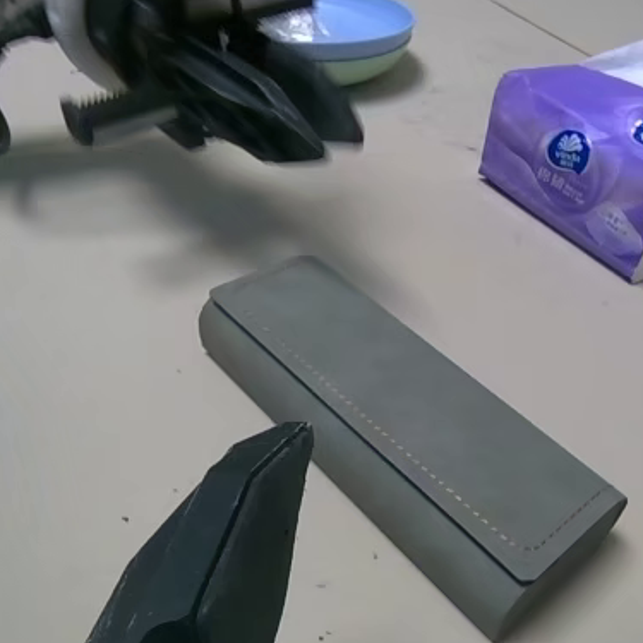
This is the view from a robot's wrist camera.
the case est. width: 5.6 centimetres
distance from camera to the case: 20.3 centimetres
